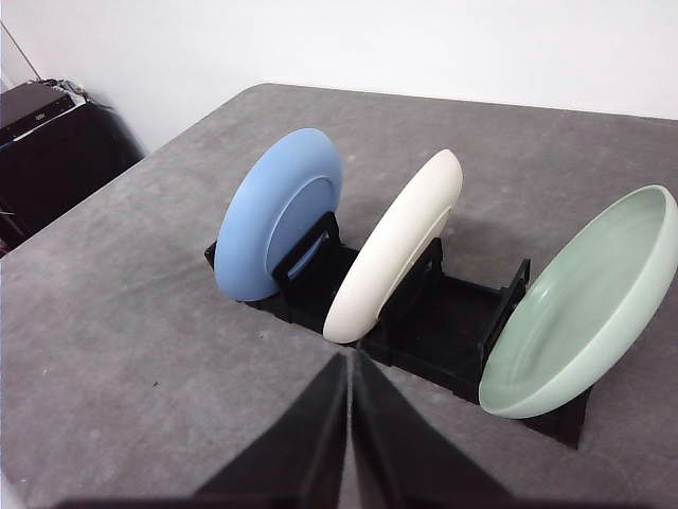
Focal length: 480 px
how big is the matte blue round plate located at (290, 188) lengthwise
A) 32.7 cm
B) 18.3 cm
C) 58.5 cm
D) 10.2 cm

B

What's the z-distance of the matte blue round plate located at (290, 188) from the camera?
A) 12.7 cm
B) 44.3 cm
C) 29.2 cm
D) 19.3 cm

B

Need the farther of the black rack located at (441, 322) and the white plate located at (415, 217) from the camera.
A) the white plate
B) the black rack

B

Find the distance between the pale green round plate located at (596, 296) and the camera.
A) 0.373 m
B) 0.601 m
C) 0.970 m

A

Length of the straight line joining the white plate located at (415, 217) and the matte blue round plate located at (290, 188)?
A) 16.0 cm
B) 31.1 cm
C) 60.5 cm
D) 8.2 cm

A

